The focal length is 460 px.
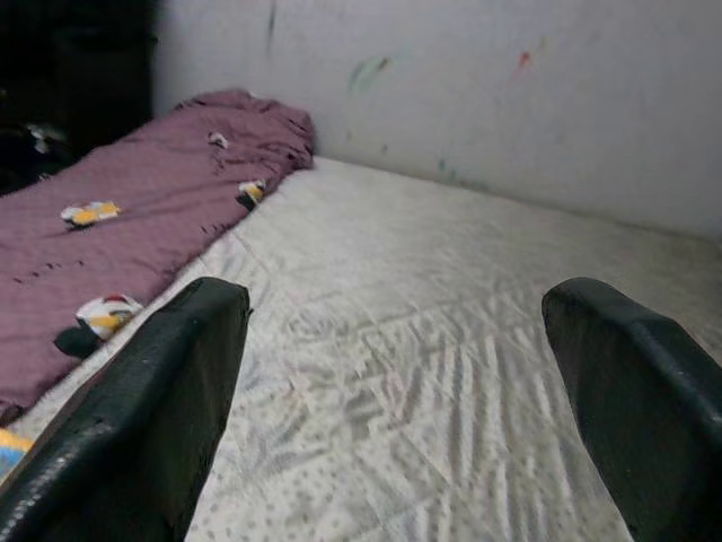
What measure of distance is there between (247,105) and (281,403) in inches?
41.39

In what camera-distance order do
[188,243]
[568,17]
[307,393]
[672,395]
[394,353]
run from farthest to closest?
1. [568,17]
2. [188,243]
3. [394,353]
4. [307,393]
5. [672,395]

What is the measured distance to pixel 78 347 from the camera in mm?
580

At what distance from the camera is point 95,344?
1.959 ft

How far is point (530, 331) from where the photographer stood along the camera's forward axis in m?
0.792

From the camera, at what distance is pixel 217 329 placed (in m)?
0.080

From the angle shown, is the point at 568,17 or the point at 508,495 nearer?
the point at 508,495

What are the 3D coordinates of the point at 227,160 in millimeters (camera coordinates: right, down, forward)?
(-341, -262, 1158)

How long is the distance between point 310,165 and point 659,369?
1.295m

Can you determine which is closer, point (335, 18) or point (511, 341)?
point (511, 341)

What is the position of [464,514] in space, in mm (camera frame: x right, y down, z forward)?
(106, 261, 480)

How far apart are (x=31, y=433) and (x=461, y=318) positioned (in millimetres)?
611

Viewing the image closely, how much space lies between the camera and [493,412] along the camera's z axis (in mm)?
614

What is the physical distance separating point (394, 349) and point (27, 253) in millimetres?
604

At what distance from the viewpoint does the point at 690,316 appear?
932 mm

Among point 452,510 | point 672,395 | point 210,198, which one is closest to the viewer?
point 672,395

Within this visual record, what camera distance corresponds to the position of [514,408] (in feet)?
2.057

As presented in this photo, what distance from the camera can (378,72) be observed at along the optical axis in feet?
4.334

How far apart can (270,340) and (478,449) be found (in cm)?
31.8

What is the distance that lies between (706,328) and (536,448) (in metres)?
0.574

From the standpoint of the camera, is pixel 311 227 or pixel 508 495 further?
pixel 311 227

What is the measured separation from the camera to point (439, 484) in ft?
1.659

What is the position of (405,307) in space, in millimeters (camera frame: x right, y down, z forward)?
(74, 74, 796)
